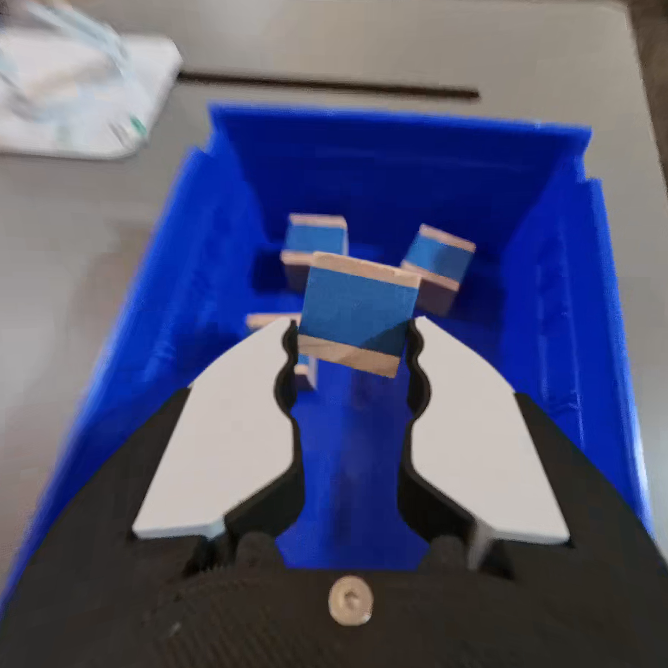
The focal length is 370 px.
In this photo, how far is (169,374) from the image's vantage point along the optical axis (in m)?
0.198

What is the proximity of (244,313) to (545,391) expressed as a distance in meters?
0.200

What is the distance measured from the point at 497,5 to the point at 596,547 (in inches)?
21.67

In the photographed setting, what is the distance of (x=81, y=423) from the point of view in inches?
5.95

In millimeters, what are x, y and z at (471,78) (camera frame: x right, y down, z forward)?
(138, -252, 369)

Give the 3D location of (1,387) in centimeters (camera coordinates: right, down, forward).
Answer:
(-23.1, 3.8, 27.3)

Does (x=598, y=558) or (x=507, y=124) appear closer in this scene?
(x=598, y=558)

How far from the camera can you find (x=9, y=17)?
463 millimetres

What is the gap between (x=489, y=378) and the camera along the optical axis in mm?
97

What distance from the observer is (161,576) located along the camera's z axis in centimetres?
5.7

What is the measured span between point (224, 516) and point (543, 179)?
24.7cm

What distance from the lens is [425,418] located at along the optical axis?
0.278 feet

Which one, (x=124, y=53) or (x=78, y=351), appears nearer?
(x=78, y=351)

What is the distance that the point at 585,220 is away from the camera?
0.180 meters

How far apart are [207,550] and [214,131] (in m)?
0.229

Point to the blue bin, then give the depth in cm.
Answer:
(549, 330), 19.5 cm

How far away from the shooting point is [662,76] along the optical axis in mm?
1331

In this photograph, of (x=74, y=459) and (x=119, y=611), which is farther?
(x=74, y=459)
